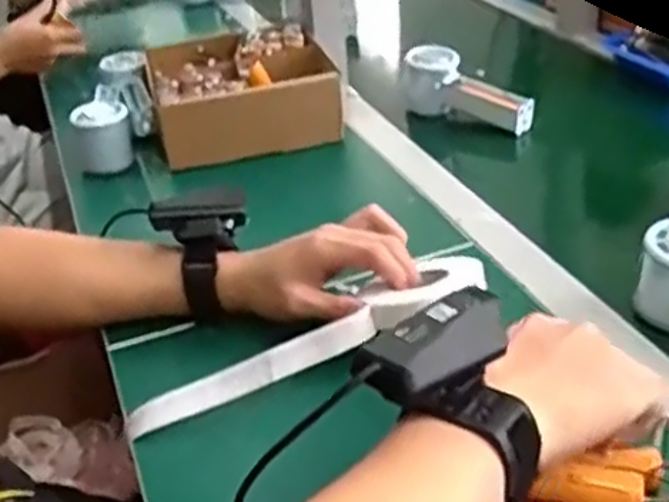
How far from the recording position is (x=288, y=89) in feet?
2.733

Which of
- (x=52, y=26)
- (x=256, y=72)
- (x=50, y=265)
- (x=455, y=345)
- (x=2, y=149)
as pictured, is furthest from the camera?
(x=2, y=149)

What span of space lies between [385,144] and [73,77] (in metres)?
0.507

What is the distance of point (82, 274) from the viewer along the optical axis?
2.114 ft

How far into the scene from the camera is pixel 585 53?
1.086m

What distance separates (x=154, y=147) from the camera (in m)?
0.906

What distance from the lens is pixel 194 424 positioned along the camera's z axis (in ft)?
1.750

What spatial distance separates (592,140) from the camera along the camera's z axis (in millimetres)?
1160

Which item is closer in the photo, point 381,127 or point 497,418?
point 497,418

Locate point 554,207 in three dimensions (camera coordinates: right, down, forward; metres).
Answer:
(0.319, -0.063, 1.245)

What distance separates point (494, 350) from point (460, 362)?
0.087 ft

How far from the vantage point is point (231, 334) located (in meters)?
0.619

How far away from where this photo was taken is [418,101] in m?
0.929

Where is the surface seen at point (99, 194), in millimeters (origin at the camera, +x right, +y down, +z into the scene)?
(-221, -53, 793)

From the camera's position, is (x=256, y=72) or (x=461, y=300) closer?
(x=461, y=300)

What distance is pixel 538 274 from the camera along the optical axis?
0.684 m

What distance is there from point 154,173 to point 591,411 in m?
0.592

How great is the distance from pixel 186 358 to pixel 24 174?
793mm

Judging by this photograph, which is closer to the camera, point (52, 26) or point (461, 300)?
point (461, 300)

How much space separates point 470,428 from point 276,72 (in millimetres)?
636

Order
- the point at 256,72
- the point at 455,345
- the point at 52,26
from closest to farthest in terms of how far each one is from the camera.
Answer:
the point at 455,345
the point at 256,72
the point at 52,26

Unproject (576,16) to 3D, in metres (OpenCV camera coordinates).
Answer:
(0.312, -0.302, 1.103)

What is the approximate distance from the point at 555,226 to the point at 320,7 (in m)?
0.509
